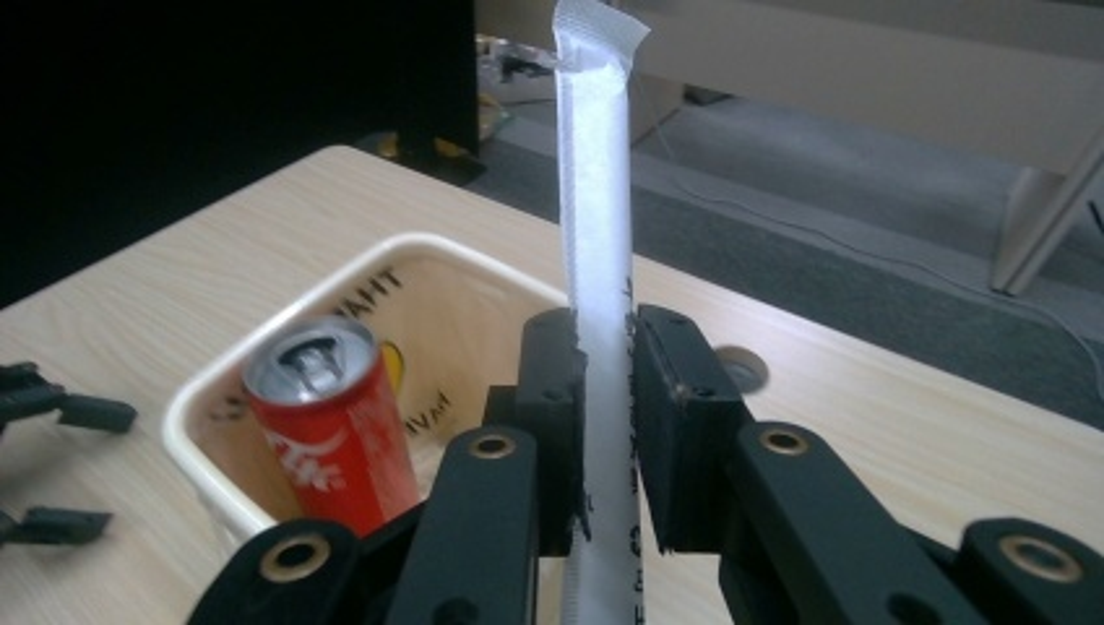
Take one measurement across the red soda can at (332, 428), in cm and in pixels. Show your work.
Physical span: about 5.3 cm
Edges: (276, 457), (394, 397)
Apparent span = sqrt((394 - 276)^2 + (457 - 397)^2) = 132 px
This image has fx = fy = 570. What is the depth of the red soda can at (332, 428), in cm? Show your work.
Depth = focal length * physical span / apparent span = 570 * 5.3 / 132 = 22.9 cm
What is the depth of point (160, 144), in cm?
93.0
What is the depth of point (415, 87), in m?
1.59
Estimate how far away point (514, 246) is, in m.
0.54
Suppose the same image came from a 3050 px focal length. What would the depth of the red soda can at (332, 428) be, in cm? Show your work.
Depth = focal length * physical span / apparent span = 3050 * 5.3 / 132 = 122.5 cm
